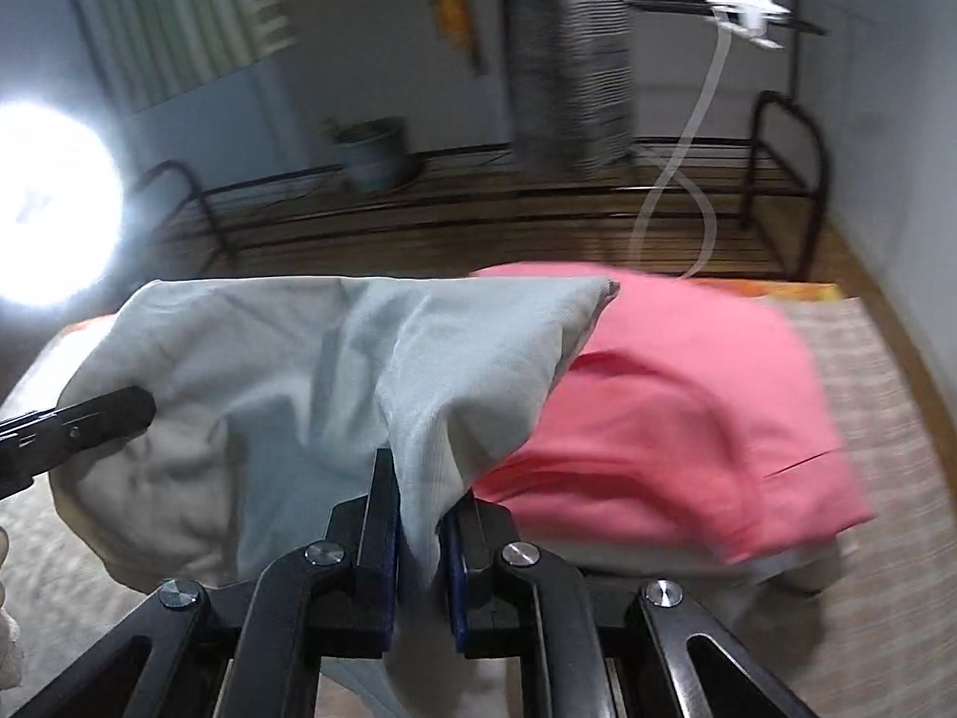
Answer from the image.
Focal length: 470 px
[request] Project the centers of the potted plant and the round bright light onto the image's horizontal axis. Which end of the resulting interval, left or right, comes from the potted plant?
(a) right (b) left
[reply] (a)
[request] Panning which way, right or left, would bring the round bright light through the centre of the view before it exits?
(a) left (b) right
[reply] (a)
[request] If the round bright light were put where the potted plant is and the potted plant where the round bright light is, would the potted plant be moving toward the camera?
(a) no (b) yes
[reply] (b)
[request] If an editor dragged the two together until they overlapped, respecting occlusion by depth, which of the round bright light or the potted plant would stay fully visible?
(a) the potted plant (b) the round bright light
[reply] (b)
